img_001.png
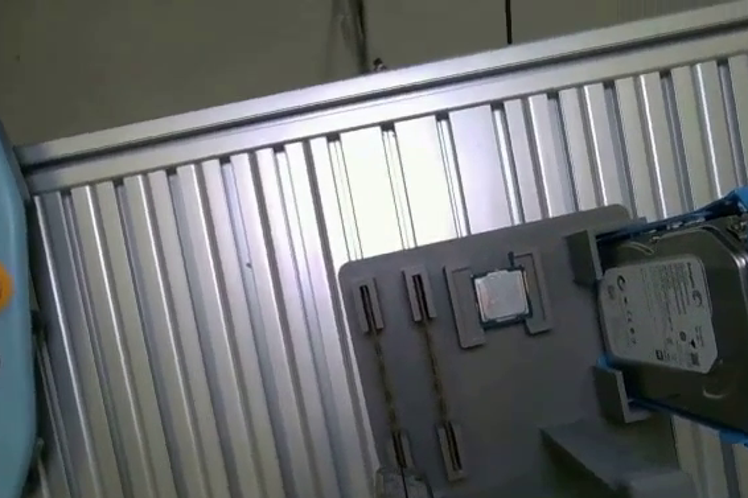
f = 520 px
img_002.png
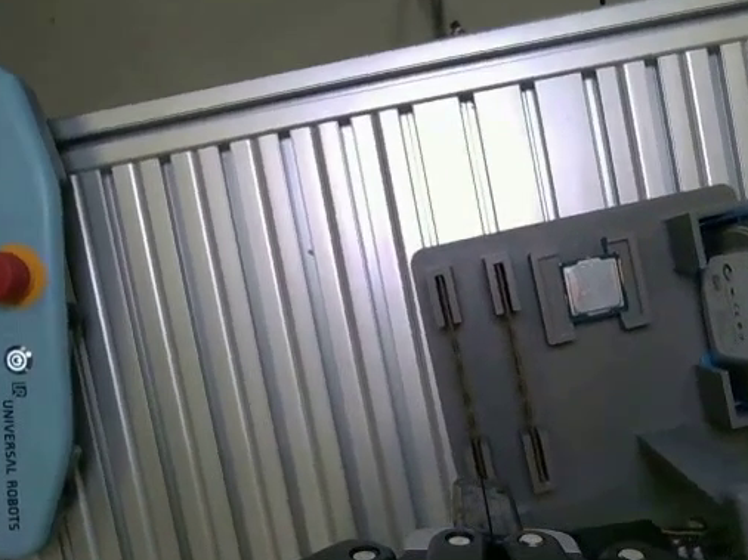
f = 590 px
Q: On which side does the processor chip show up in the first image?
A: right
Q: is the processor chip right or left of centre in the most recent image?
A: right
